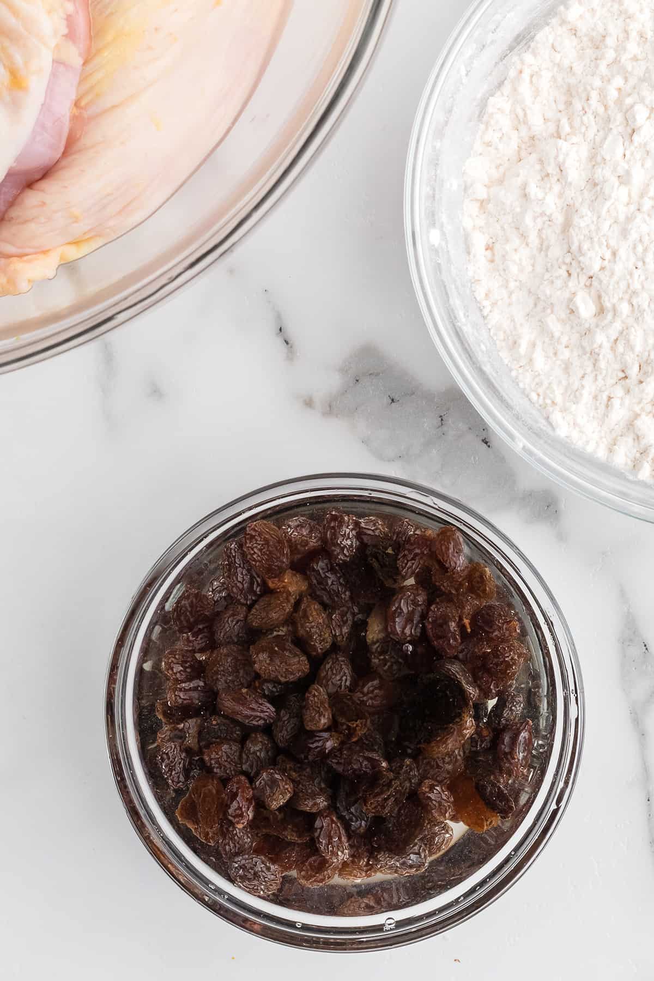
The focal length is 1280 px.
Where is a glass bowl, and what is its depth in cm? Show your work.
Pixel: (471, 851)
Endpoints: (141, 588), (533, 858)
Span in the image = √((533 - 141)² + (858 - 588)²) = 476 px
Physical span ≈ 10.7 cm
Depth = focal length × physical span / span in the image = 1280 × 10.7 / 476 = 28.8 cm
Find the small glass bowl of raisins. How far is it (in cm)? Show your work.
Pixel: (346, 710)
Endpoints: (122, 628), (570, 793)
Span in the image = √((570 - 122)² + (793 - 628)²) = 477 px
Physical span ≈ 10.5 cm
Depth = focal length × physical span / span in the image = 1280 × 10.5 / 477 = 28.2 cm
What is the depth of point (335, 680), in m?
0.277
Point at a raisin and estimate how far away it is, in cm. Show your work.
Pixel: (203, 807)
Endpoints: (201, 841), (205, 773)
Span in the image = √((205 - 201)² + (841 - 773)²) = 68 px
Physical span ≈ 1.4 cm
Depth = focal length × physical span / span in the image = 1280 × 1.4 / 68 = 26.4 cm
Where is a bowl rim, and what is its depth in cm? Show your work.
Pixel: (371, 925)
Endpoints: (226, 505), (462, 921)
Span in the image = √((462 - 226)² + (921 - 505)²) = 478 px
Physical span ≈ 10.8 cm
Depth = focal length × physical span / span in the image = 1280 × 10.8 / 478 = 28.9 cm
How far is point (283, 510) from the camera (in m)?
0.294
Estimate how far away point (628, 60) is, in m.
0.282
